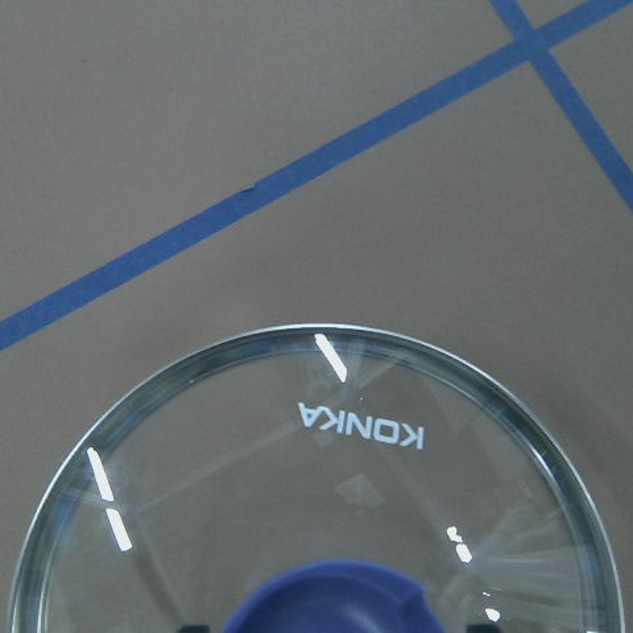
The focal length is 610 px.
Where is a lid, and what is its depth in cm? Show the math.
Pixel: (306, 478)
Edge pixels: (54, 479), (578, 479)
Size in pixels = 578 − 54 = 524 px
Actual size ≈ 17.0 cm
Distance = focal length × actual size ÷ size in pixels = 610 × 17.0 ÷ 524 = 19.8 cm
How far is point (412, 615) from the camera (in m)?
0.167
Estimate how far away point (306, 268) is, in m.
0.241
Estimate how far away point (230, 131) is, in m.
0.247
